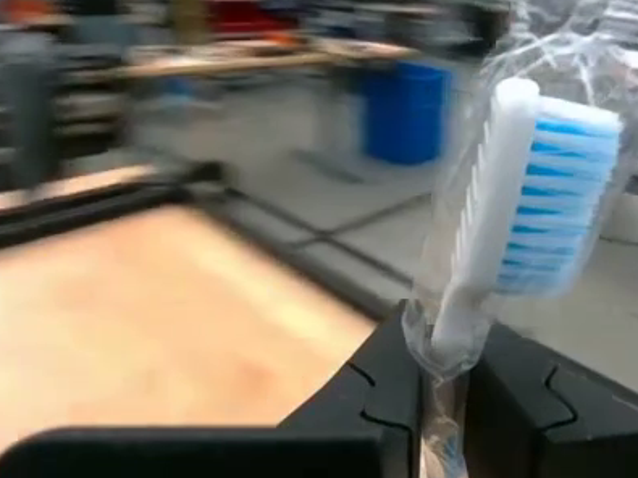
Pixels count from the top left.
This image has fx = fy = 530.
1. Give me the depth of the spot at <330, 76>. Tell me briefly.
Estimated at 3.09 m.
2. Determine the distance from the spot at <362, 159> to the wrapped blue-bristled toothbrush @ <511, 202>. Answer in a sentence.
It comes to 3.57 m.
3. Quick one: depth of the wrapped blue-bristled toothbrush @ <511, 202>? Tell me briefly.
0.07 m from the camera.
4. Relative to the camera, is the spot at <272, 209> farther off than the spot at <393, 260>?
yep
